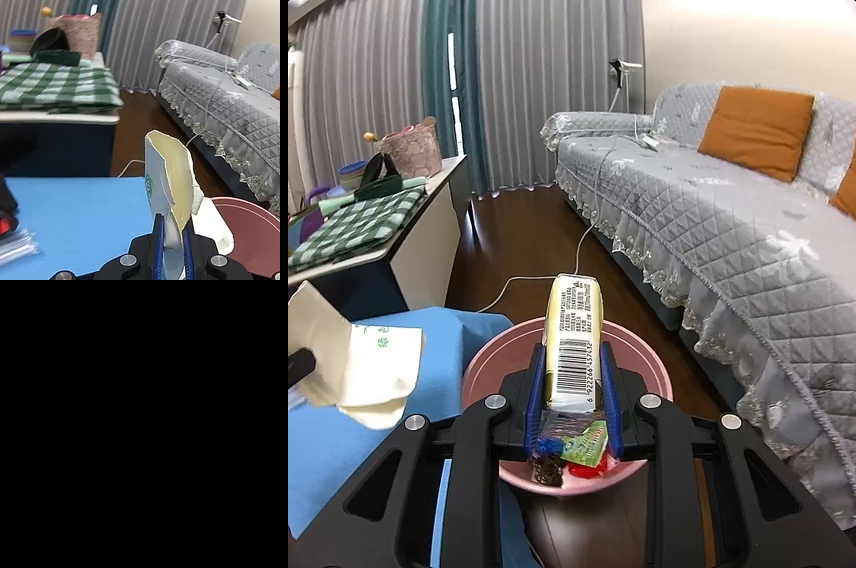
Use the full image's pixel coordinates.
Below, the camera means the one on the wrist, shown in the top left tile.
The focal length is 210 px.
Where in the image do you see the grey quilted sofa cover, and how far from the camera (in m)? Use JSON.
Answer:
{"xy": [276, 136], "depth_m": 0.569}

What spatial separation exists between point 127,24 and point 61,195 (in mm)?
1990

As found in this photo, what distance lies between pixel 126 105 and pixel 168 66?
0.457 m

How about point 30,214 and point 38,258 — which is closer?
point 38,258

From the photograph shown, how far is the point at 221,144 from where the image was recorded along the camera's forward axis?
2.700 feet

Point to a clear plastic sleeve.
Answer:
(1,252)

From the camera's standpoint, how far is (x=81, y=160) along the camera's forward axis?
12.26 inches

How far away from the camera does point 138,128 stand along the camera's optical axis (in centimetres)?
131.7

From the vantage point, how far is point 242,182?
2.347 feet

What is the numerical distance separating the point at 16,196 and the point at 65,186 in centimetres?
8.1

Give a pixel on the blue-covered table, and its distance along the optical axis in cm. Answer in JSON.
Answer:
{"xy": [79, 218], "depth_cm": 25.4}

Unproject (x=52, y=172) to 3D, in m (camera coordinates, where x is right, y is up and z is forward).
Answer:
(-0.139, -0.046, 0.307)

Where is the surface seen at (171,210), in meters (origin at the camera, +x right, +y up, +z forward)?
(0.017, -0.038, 0.109)

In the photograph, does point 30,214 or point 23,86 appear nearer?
point 30,214

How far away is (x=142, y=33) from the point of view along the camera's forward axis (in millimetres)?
1922

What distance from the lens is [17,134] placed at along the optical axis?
0.267 metres

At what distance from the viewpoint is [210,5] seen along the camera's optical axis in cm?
185.7

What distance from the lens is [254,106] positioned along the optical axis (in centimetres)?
69.8

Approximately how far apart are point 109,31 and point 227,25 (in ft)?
3.926

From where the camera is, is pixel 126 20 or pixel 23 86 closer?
pixel 23 86
